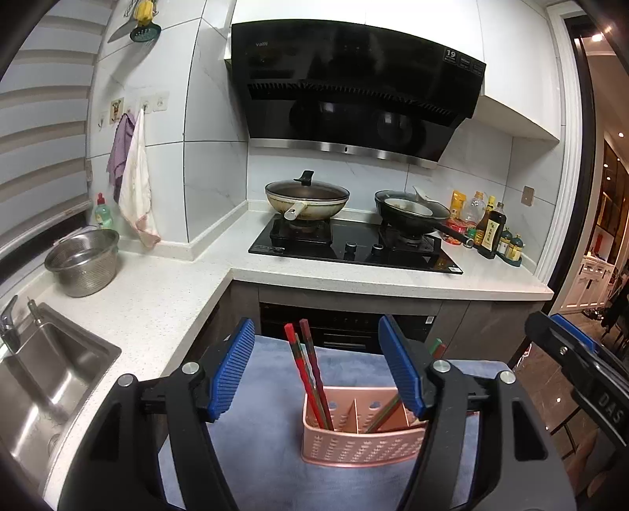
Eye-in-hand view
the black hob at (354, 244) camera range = 81 cm
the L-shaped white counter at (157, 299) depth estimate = 49 cm
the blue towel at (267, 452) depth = 27 cm
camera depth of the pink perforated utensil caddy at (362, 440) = 21 cm
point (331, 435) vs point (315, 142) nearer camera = point (331, 435)
